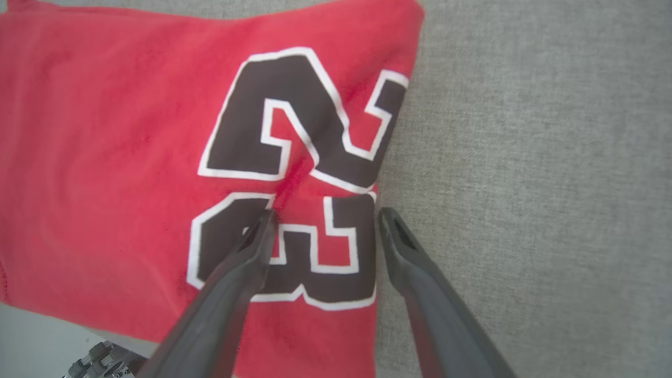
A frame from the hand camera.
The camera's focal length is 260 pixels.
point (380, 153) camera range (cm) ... 10
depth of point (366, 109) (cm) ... 10
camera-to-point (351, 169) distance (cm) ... 10
